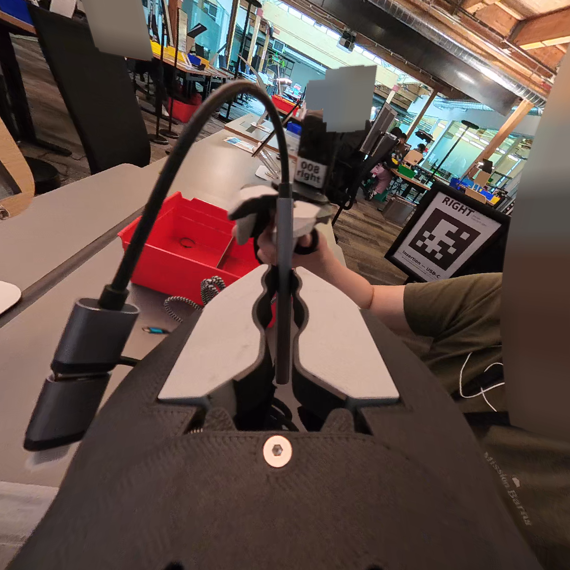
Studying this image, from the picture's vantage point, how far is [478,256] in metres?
0.733

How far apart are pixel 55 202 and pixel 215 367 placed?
25.74 inches

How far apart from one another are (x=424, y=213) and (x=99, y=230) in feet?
3.021

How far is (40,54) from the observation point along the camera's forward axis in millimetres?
3597

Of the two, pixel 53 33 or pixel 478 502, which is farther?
pixel 53 33

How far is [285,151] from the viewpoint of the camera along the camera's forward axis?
0.109m

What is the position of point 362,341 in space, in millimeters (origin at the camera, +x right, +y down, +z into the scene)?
(26, 19, 80)

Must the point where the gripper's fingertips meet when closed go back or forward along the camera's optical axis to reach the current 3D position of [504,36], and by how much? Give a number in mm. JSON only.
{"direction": "forward", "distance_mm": 3933}

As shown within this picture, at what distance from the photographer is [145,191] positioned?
663 millimetres

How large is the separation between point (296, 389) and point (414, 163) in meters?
5.833

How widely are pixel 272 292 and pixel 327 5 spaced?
6.647 metres

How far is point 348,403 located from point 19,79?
9.277 feet

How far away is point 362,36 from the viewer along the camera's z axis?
4.958 meters

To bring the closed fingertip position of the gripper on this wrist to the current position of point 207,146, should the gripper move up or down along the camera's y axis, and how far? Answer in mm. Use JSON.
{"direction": "up", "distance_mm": 727}

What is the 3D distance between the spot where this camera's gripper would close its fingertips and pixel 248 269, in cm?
43.9

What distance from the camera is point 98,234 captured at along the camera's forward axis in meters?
0.477

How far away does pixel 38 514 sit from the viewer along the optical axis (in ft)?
0.666

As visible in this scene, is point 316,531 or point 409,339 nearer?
point 316,531

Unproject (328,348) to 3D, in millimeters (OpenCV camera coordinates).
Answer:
(14, 21, 78)

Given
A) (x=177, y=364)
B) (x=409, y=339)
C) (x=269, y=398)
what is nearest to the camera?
(x=177, y=364)

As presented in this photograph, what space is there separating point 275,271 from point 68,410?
0.093 meters

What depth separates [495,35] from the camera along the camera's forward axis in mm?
3966

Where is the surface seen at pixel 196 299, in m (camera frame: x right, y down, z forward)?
(-0.159, 0.026, 0.429)

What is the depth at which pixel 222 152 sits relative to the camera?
50.69 inches

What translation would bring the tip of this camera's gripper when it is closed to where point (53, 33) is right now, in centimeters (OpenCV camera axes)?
(-59.6, -64.0, 47.3)

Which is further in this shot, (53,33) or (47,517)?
(53,33)

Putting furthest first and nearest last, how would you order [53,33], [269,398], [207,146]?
[207,146], [53,33], [269,398]
